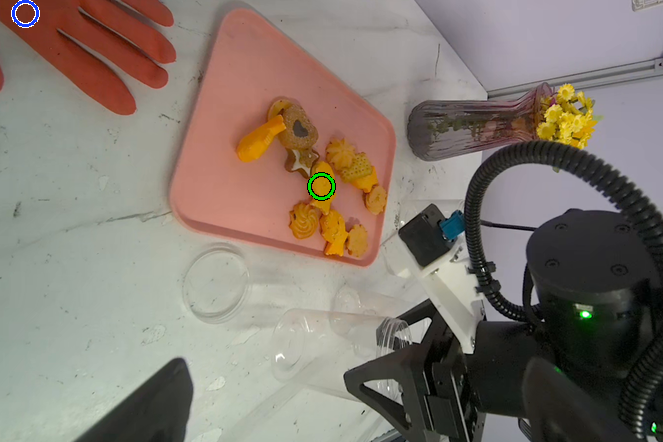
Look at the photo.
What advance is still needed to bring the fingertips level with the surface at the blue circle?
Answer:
7 inches
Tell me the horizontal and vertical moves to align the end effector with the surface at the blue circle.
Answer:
9 inches left and 3 inches up
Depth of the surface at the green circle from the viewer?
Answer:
16 inches
